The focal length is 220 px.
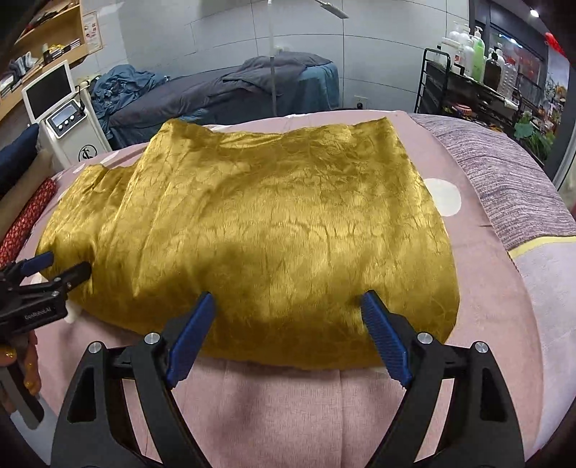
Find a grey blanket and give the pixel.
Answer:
(511, 187)

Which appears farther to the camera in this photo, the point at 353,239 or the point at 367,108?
the point at 367,108

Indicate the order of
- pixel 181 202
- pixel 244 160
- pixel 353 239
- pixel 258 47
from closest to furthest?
1. pixel 353 239
2. pixel 181 202
3. pixel 244 160
4. pixel 258 47

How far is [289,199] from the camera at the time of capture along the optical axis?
0.472 ft

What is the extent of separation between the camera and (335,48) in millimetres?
956

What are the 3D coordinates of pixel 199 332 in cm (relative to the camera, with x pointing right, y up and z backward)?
(-3.9, -4.5, -8.8)

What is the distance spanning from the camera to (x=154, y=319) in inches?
5.17

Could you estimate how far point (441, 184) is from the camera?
9.62 inches

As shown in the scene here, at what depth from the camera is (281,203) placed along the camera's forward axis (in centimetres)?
14.2

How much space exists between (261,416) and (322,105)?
1.004 metres

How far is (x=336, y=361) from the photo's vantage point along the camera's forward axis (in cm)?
12.5

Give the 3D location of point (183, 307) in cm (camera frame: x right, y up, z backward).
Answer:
(-6.6, -4.8, -12.6)

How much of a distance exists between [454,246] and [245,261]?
216 millimetres

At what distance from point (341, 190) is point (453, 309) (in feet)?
0.367

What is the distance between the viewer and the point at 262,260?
0.407 ft

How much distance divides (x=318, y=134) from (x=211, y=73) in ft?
4.797

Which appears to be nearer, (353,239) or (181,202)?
(353,239)

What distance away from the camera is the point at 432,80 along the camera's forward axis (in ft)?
2.048
